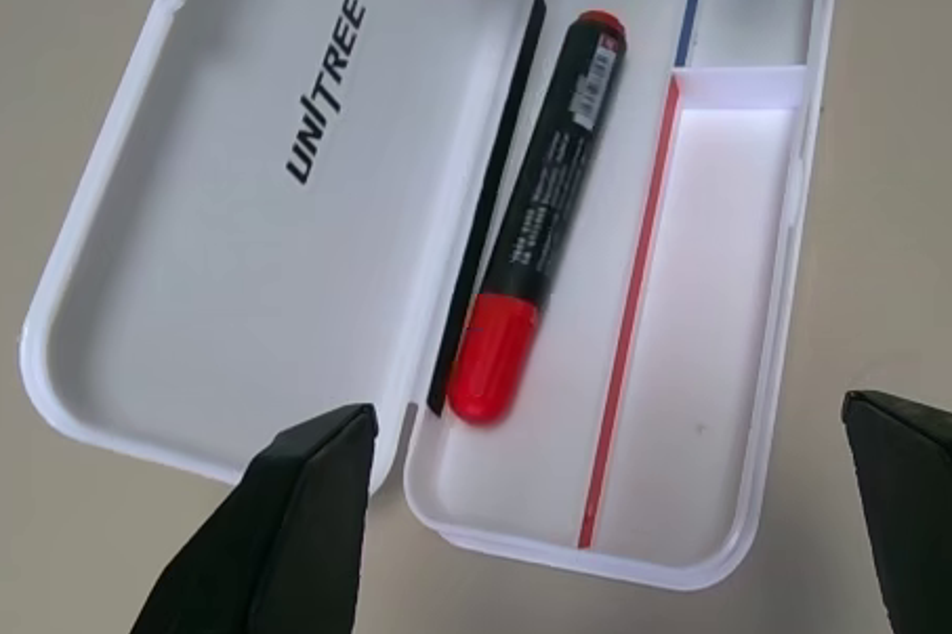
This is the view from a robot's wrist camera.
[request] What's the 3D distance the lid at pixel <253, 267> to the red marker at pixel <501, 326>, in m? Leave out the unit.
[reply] 0.07
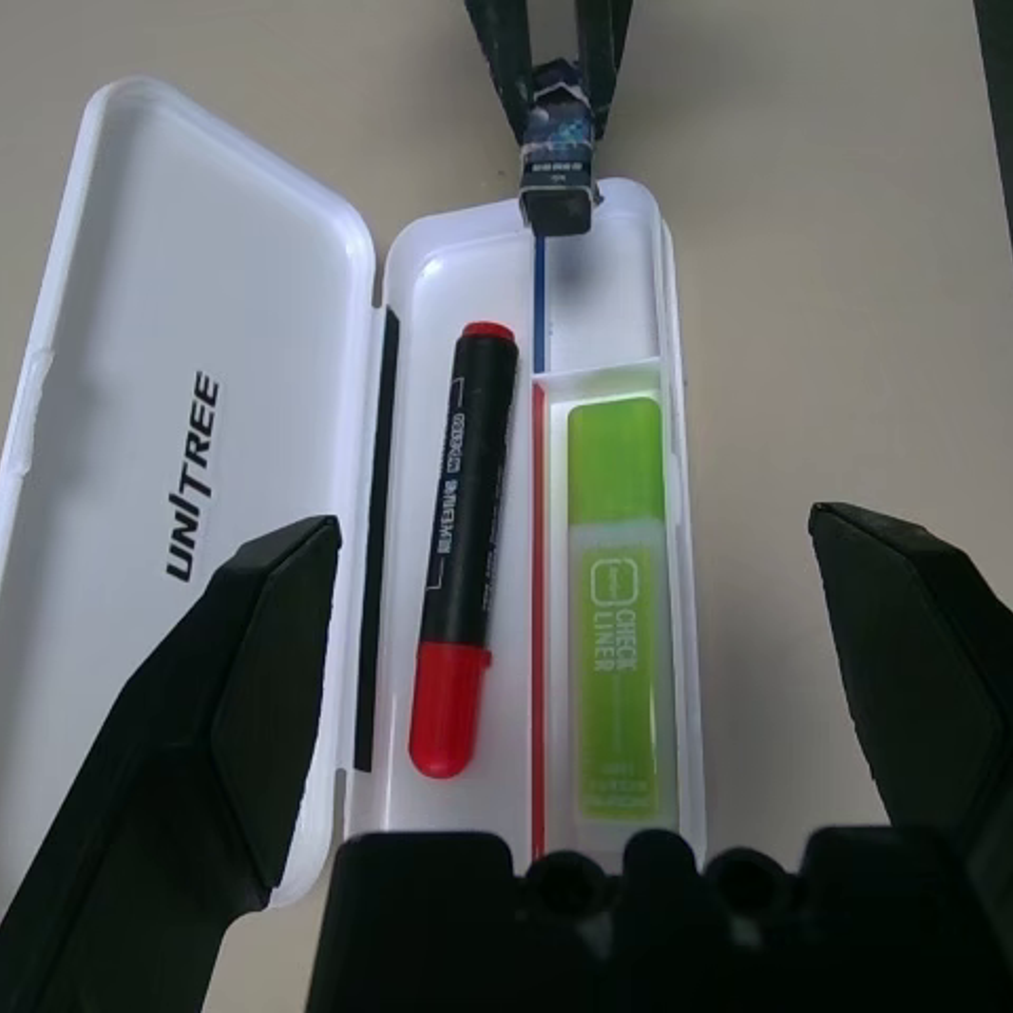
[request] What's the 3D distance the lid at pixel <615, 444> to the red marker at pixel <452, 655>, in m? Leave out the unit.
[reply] 0.07
